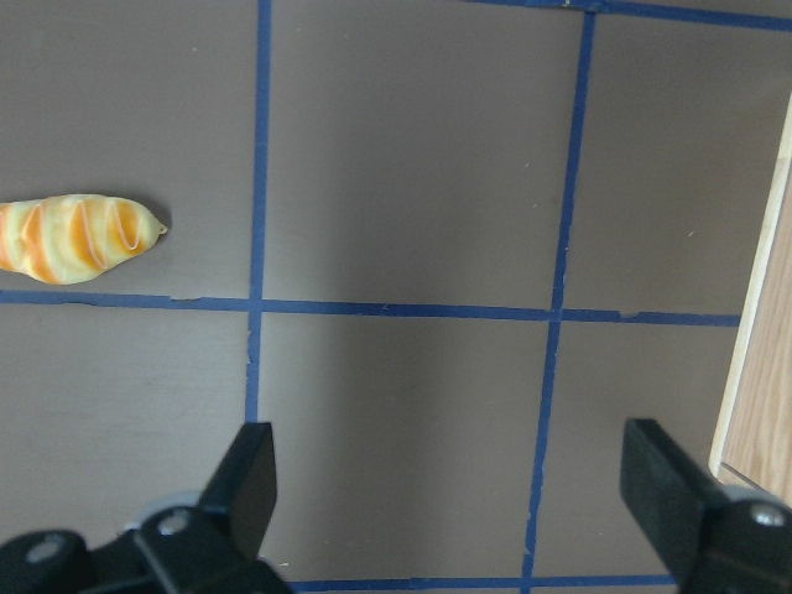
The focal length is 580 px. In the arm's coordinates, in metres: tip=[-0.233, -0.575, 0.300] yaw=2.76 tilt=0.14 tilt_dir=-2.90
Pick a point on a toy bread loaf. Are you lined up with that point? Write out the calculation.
Toy bread loaf: pixel (58, 240)
Spot straight below the gripper: (387, 296)
Gap right in the image ≈ -0.225 m
Gap up in the image ≈ 0.050 m
Image right, in the arm's axes = (cos(yaw), sin(yaw)) = (cos(2.76), sin(2.76)) = (-0.928, 0.372)
Image up, in the arm's axes = (-sin(yaw), cos(yaw)) = (-0.372, -0.928)
Move = gap right * image right + gap up * image up = -0.225 * (-0.928, 0.372) + 0.050 * (-0.372, -0.928) = (0.190, -0.130) m
Target = tip + move = (-0.233, -0.575) + (0.190, -0.130) = (-0.043, -0.705) m
Distance to move = sqrt(0.190^2 + (-0.130)^2) = 0.230 m
Lined up (within 0.02 m)? 0.230 >= 0.02, so no
